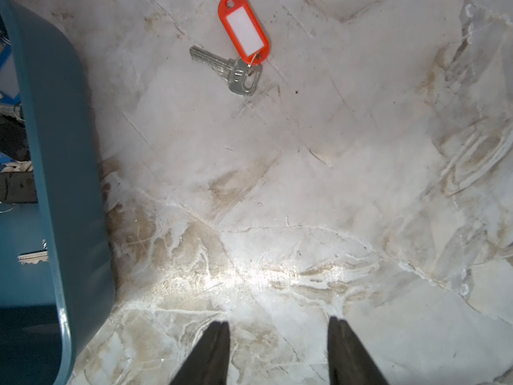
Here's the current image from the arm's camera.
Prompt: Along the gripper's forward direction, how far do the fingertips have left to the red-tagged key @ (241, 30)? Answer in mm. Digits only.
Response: 157

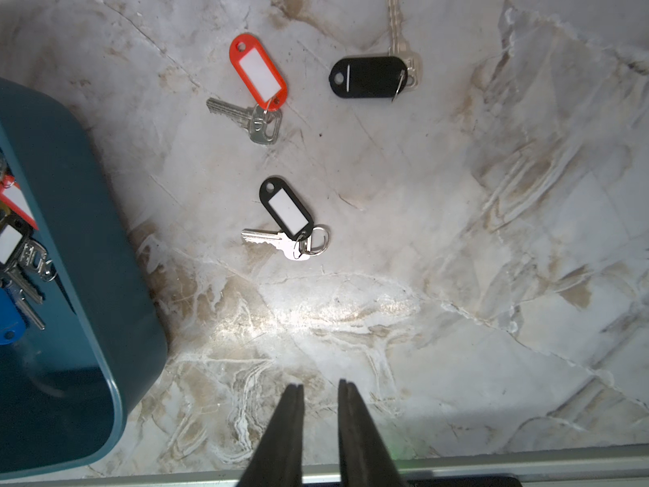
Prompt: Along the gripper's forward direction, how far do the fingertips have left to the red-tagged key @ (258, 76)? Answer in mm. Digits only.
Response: 144

